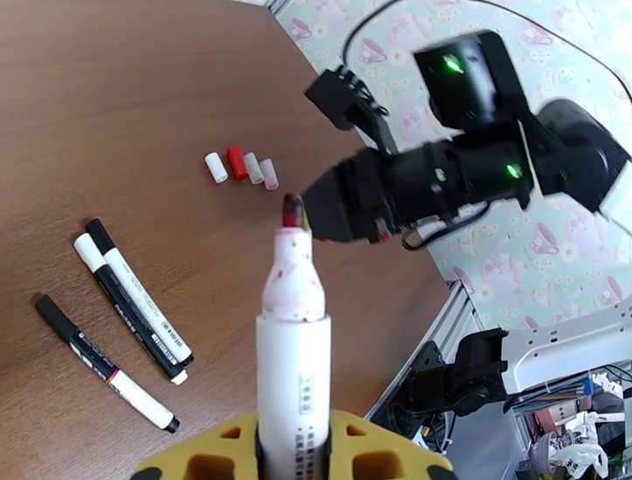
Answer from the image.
Is the spot at pixel (97, 15) farther from the camera than the uncapped pen located at (294, 351), or is it the other way around? Answer in a sentence.
Checking the spot at pixel (97, 15) against the uncapped pen located at (294, 351), the farther from the camera turns out to be the spot at pixel (97, 15).
How far off is the spot at pixel (111, 144) from whoever took this picture? Round it. Answer in a sentence.
From the viewpoint of this photo, the spot at pixel (111, 144) is 31 cm away.
Using depth, how far is the uncapped pen located at (294, 351) from the spot at pixel (97, 15)? Round it. Answer in a sentence.
The distance separating the uncapped pen located at (294, 351) and the spot at pixel (97, 15) is roughly 53 cm.
Please tell me whether the spot at pixel (318, 350) or the spot at pixel (183, 112) is farther from the camera. Answer in a sentence.
Between the spot at pixel (318, 350) and the spot at pixel (183, 112), the greater distance from the camera belongs to the spot at pixel (183, 112).
I'd like the distance from the camera to the spot at pixel (374, 360). Round it. Answer in a sentence.
The camera sees the spot at pixel (374, 360) at a depth of 44 cm.
what is distance of the spot at pixel (508, 296) to the camera
Round it. Answer in a sentence.
The spot at pixel (508, 296) appears at a camera distance of 65 cm.
